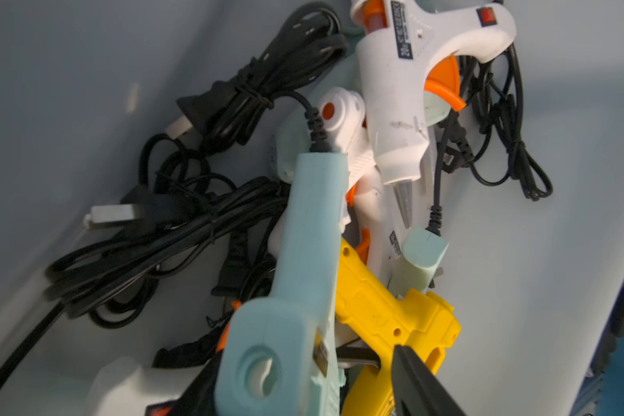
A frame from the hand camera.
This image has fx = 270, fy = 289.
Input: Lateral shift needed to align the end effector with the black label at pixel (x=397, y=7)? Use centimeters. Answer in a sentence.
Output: Centering the tool tip on the black label at pixel (x=397, y=7) calls for a sideways translation of 4.0 cm to the right.
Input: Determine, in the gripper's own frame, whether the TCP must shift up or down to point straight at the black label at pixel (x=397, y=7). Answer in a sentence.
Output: For pointing at the black label at pixel (x=397, y=7), the required vertical shift in the gripper frame is up.
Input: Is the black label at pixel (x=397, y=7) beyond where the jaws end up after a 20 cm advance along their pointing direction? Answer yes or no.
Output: no
